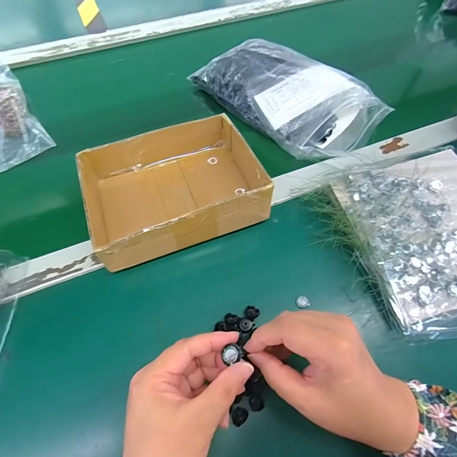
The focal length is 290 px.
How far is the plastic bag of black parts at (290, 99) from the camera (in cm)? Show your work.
Edges: (228, 50), (365, 145)
True span ≈ 26.3 cm
Span in the image = √((365 − 228)² + (145 − 50)²) = 167 px
Distance from the camera = focal length × true span / span in the image = 290 × 26.3 / 167 = 45.7 cm
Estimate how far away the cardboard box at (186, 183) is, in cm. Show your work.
Edges: (88, 230), (266, 171)
True span ≈ 23.7 cm
Span in the image = √((266 − 88)² + (230 − 171)²) = 188 px
Distance from the camera = focal length × true span / span in the image = 290 × 23.7 / 188 = 36.6 cm
